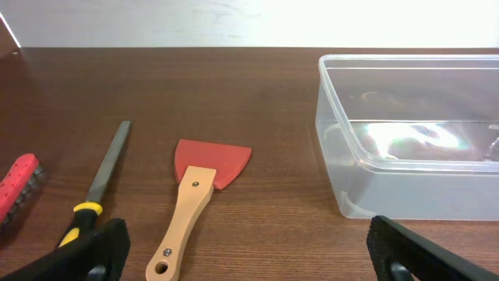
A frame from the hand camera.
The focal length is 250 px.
Prompt: Is the gripper currently to the right of the container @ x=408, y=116, so that it must move left? (Y/N)
Response: N

Prompt: Forward gap along the tool axis between gripper tips and the container? Report lengths in m. Answer in a sentence.
Response: The fingertips would draw level with the container after a forward move of 0.267 metres.

